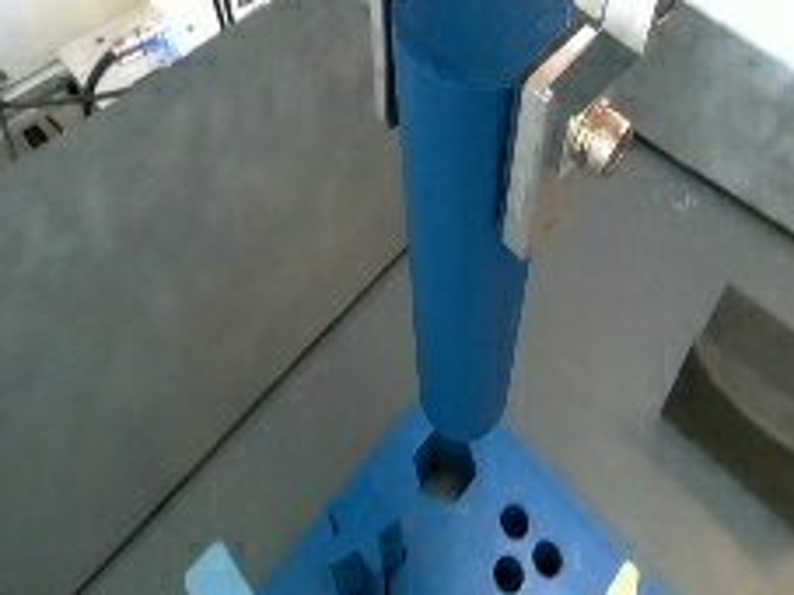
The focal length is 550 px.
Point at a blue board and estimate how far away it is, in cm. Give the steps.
Location: (459, 565)
Edges: (285, 558), (627, 558)
Size in the image = 627 − 285 = 342 px
Physical size ≈ 21.8 cm
Depth = focal length × physical size / size in the image = 550 × 21.8 / 342 = 35.1 cm
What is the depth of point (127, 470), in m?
0.398
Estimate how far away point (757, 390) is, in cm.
45.6
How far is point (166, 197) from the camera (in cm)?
41.8
